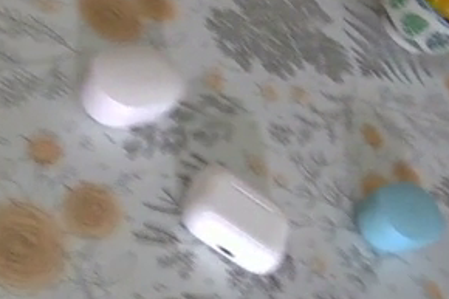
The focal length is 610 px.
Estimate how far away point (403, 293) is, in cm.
36.5
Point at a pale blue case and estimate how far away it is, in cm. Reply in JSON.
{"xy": [400, 219], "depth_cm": 36.3}
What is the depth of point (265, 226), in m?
0.311
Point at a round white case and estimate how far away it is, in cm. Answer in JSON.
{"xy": [133, 85], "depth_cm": 31.7}
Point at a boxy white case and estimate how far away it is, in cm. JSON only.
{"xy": [234, 219], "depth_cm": 30.3}
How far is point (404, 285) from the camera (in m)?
0.369
